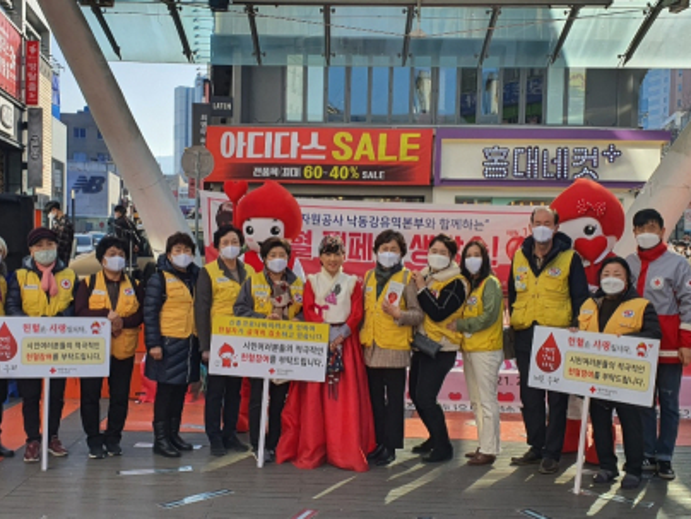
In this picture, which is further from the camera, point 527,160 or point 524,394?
point 527,160

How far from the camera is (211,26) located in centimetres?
1106

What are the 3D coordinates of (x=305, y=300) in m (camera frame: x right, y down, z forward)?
(-0.30, 0.31, 6.33)

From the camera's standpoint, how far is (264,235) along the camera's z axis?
7.38 meters

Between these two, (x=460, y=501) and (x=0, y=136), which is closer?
(x=460, y=501)

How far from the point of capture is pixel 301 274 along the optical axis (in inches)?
297

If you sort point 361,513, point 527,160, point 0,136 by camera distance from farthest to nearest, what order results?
1. point 0,136
2. point 527,160
3. point 361,513

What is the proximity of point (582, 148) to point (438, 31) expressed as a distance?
436 inches

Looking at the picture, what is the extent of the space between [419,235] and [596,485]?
13.0 ft

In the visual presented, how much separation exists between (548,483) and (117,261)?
349 centimetres

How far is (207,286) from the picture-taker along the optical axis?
6.32 meters

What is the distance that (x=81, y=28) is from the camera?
9.46 metres

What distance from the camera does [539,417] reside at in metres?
6.42

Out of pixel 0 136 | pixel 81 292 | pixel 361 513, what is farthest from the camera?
pixel 0 136

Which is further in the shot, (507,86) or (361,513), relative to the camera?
(507,86)

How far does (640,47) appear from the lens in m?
11.2

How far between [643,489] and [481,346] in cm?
147

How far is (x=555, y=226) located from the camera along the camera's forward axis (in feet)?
20.8

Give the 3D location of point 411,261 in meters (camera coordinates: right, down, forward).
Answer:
(0.72, 0.02, 9.27)

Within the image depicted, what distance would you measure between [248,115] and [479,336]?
1716 centimetres

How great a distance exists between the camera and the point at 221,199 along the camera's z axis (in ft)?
30.2

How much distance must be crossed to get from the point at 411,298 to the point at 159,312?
1.88 meters

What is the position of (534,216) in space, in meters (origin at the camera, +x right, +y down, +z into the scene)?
(1.38, -0.31, 6.22)
